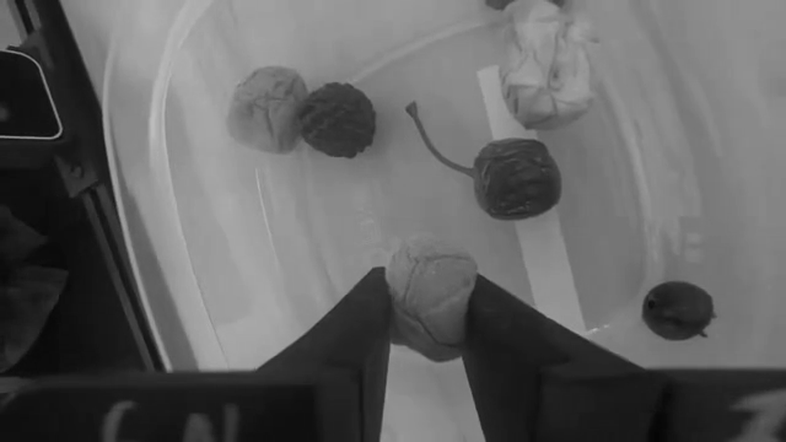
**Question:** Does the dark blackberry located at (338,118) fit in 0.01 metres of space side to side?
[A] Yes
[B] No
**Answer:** B

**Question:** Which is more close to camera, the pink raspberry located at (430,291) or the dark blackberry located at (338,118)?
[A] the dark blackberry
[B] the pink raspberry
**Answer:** B

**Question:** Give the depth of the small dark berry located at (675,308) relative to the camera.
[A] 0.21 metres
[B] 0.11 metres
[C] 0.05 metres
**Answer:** B

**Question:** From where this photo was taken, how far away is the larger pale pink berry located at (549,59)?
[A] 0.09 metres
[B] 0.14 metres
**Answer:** A

